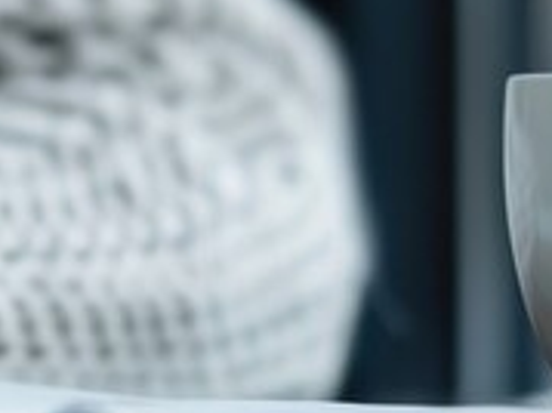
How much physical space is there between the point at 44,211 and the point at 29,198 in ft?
0.04

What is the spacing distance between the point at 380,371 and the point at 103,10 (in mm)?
842

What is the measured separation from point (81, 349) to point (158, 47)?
0.66 ft

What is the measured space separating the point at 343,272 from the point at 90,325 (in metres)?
0.22

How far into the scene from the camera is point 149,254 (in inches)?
53.0

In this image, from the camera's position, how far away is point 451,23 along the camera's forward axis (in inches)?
87.7

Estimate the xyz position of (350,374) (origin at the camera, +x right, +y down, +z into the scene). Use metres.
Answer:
(0.05, 0.11, 2.18)

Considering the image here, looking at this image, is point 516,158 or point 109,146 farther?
point 109,146

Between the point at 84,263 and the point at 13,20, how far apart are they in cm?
15

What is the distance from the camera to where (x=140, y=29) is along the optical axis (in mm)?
1432

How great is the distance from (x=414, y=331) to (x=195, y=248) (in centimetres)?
89

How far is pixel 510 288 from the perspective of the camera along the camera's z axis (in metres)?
2.32

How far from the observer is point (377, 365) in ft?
7.29

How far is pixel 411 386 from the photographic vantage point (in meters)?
2.25

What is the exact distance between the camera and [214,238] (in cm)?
138

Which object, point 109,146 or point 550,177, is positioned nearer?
point 550,177

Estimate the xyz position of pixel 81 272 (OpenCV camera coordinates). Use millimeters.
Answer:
(-75, 26, 1292)

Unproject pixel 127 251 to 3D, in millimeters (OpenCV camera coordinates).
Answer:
(-59, 18, 1335)

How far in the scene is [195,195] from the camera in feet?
4.54

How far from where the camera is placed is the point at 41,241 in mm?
1290
